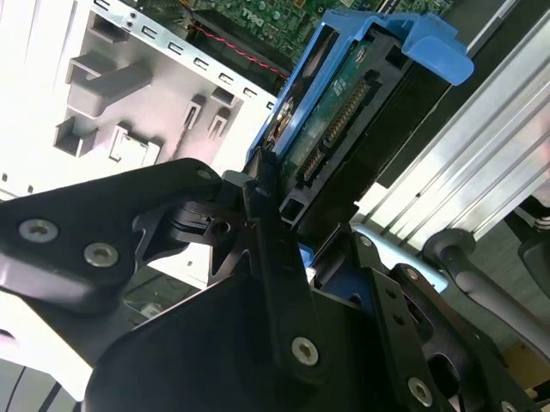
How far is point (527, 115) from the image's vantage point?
448 millimetres

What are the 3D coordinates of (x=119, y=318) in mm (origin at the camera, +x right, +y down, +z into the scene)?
(-31, 23, 68)

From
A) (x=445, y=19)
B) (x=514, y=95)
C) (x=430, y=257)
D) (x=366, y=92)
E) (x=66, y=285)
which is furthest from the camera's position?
(x=430, y=257)

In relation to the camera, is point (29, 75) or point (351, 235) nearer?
point (351, 235)

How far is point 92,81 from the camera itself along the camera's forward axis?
1.062 feet

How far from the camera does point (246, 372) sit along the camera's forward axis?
0.06 meters

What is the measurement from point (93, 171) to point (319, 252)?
488 mm

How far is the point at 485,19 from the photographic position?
0.26 metres

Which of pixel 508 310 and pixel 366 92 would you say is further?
pixel 508 310

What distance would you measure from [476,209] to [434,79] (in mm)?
496

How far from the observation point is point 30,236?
2.50 inches

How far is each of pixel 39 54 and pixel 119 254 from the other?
0.50 metres

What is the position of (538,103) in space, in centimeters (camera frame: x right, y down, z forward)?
(34.6, -13.2, 43.9)

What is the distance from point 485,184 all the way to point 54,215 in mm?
563

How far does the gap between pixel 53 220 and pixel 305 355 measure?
0.06 meters

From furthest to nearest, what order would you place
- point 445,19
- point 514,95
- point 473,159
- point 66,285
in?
point 473,159
point 514,95
point 445,19
point 66,285

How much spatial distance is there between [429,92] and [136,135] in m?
0.44

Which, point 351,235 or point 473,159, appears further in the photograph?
point 473,159

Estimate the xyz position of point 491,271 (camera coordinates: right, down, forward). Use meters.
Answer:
(1.084, 0.335, 1.681)

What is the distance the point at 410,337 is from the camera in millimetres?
81

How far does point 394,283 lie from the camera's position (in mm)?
100

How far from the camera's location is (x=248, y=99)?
0.916 feet

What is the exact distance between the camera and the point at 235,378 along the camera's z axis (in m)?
0.06
